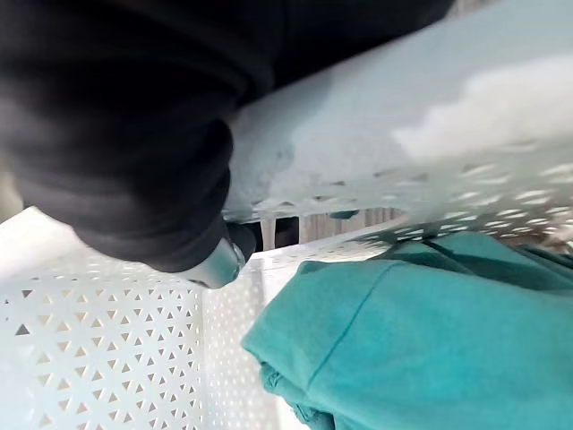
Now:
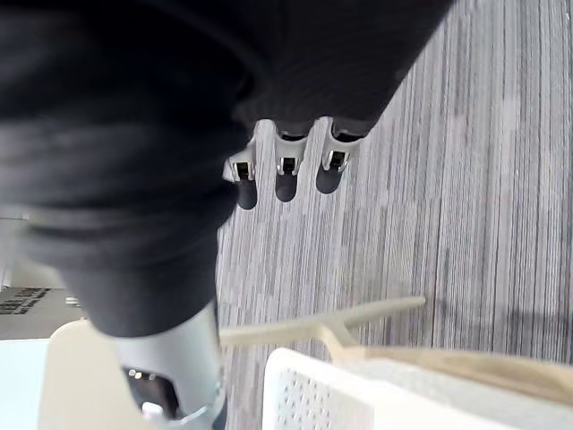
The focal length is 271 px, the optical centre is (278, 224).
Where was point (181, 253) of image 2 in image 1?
on the gripper
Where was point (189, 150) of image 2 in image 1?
on the gripper
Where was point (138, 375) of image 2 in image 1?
moved
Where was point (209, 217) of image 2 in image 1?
on the gripper
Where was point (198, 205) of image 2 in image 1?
on the gripper
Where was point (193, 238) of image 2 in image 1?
on the gripper
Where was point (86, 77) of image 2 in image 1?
on the gripper
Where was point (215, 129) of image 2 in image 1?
on the gripper
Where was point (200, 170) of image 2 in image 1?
on the gripper
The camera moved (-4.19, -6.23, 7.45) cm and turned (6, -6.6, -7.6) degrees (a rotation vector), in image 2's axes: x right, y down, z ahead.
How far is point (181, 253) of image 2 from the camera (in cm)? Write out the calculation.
In image 1: it moves with the camera, so can't triangulate
Estimated depth ≈ 6.2 cm
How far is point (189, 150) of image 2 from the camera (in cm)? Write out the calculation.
In image 1: it moves with the camera, so can't triangulate
Estimated depth ≈ 5.2 cm
